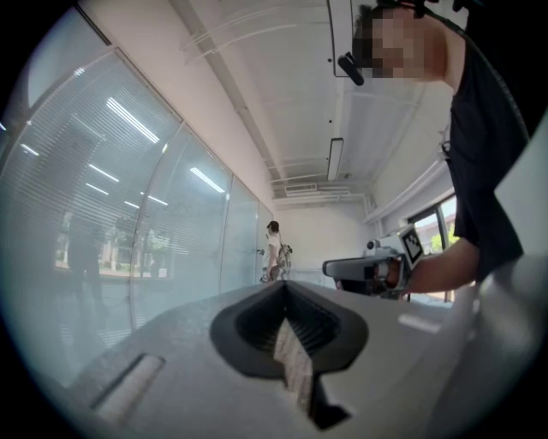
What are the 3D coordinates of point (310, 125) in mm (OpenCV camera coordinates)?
(676, -1856, 2253)

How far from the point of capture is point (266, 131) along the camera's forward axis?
2.37 m

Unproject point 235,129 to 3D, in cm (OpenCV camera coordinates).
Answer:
(-75.8, -163.4, 206.2)

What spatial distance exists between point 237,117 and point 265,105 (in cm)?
60.0

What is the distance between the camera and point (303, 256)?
3.64m

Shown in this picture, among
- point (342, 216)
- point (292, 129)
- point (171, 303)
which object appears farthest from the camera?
point (342, 216)

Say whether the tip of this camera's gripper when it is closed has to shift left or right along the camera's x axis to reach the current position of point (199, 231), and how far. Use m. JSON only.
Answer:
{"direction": "left", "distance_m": 0.864}

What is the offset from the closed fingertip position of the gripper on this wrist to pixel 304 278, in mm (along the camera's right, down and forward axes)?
(770, 1674, 3313)

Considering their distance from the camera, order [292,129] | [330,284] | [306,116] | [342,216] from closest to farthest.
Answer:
1. [306,116]
2. [292,129]
3. [330,284]
4. [342,216]

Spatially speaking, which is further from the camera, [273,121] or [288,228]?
[288,228]

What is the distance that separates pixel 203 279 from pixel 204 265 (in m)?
0.15

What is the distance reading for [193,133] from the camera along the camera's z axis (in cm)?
118.5

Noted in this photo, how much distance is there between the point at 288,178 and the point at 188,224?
313.0 centimetres

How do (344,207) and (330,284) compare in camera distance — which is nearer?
(330,284)

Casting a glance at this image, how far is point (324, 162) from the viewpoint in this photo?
3200mm

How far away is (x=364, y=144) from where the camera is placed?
7.907 feet

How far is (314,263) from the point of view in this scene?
137.72 inches

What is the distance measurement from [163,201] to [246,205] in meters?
1.54

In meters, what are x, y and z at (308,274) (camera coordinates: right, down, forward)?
(0.898, 1.627, 3.424)

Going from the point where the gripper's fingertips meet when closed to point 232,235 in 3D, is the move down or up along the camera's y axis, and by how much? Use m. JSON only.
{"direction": "down", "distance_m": 0.222}

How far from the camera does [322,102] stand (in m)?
1.76

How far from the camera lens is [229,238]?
71.69 inches

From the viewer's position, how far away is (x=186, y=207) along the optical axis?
1.15 m

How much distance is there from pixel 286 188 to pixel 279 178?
0.68 m

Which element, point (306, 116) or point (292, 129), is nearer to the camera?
point (306, 116)

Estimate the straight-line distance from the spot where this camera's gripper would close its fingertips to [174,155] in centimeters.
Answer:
149.0

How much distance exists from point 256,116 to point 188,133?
4.617ft
